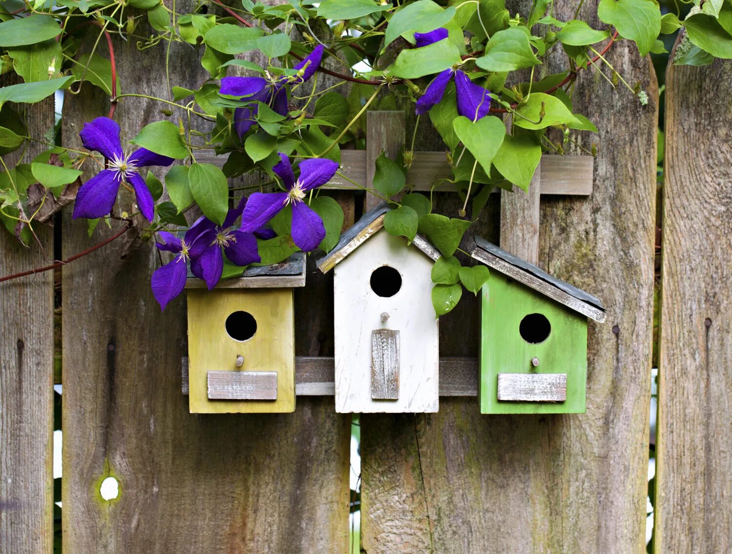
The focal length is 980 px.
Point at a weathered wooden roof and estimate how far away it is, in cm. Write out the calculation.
Location: (538, 279)
Edge pixels: (475, 245), (604, 314)
Size in pixels = √((604 - 475)² + (314 - 245)²) = 146 px
Physical size ≈ 10.3 cm
Distance = focal length × physical size / size in pixels = 980 × 10.3 / 146 = 69.1 cm
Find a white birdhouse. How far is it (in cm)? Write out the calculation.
Location: (383, 320)
Edge pixels: (373, 209), (391, 411)
Size in pixels = √((391 - 373)² + (411 - 209)²) = 203 px
Physical size ≈ 14.5 cm
Distance = focal length × physical size / size in pixels = 980 × 14.5 / 203 = 70.0 cm
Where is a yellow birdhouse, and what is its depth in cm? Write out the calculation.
Location: (244, 340)
Edge pixels: (225, 412), (263, 266)
Size in pixels = √((263 - 225)² + (412 - 266)²) = 151 px
Physical size ≈ 10.7 cm
Distance = focal length × physical size / size in pixels = 980 × 10.7 / 151 = 69.4 cm
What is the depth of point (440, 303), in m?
0.677
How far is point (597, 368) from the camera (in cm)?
77.8
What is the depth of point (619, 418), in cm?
78.0
